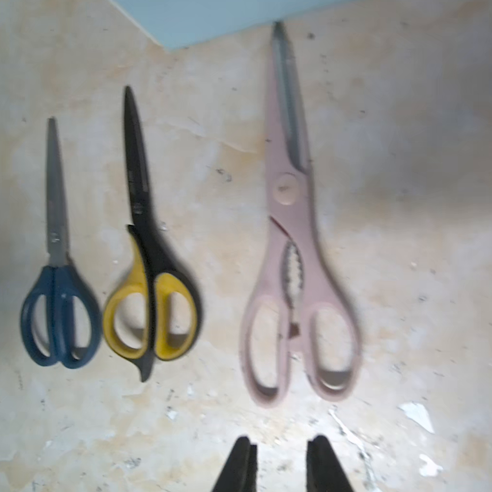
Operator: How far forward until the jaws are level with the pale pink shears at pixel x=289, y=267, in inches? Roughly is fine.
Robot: ~5 inches
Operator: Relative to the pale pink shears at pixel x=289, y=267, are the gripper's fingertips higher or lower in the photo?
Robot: Lower
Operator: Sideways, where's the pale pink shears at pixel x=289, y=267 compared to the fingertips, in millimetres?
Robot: Right by 17 millimetres
